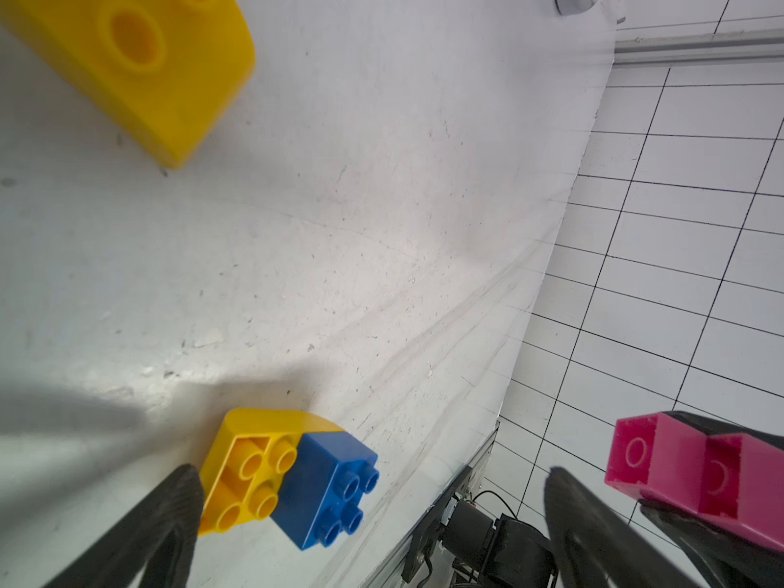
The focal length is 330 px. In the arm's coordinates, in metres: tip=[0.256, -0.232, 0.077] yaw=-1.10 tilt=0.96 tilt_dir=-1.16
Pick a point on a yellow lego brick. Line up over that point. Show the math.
Yellow lego brick: at (253, 454)
Spot straight below the gripper: (246, 390)
Error right in the image ~ -0.013 m (as if seen from straight overhead; perspective puts the point's pixel right of the landing spot)
Error up in the image ~ -0.007 m
Image right, in the arm's axes = (cos(yaw), sin(yaw)) = (cos(-1.10), sin(-1.10)) = (0.454, -0.891)
Image up, in the arm's axes = (-sin(yaw), cos(yaw)) = (0.891, 0.454)
Move = error right * image right + error up * image up = -0.013 * (0.454, -0.891) + (-0.007) * (0.891, 0.454) = (-0.012, 0.008) m
Target = tip + move = (0.256, -0.232) + (-0.012, 0.008) = (0.244, -0.224) m
Distance to move = sqrt((-0.012)**2 + 0.008**2) = 0.014 m
Lined up before moving (within 0.02 m)? 0.014 < 0.02, so yes
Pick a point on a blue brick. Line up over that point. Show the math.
Blue brick: at (328, 480)
Spot straight below the gripper: (246, 390)
Error right in the image ~ 0.003 m
Error up in the image ~ -0.024 m
Image right, in the arm's axes = (cos(yaw), sin(yaw)) = (cos(-1.10), sin(-1.10)) = (0.454, -0.891)
Image up, in the arm's axes = (-sin(yaw), cos(yaw)) = (0.891, 0.454)
Move = error right * image right + error up * image up = 0.003 * (0.454, -0.891) + (-0.024) * (0.891, 0.454) = (-0.020, -0.014) m
Target = tip + move = (0.256, -0.232) + (-0.020, -0.014) = (0.236, -0.246) m
Distance to move = sqrt((-0.020)**2 + (-0.014)**2) = 0.024 m
Lined up before moving (within 0.02 m)? 0.024 >= 0.02, so no
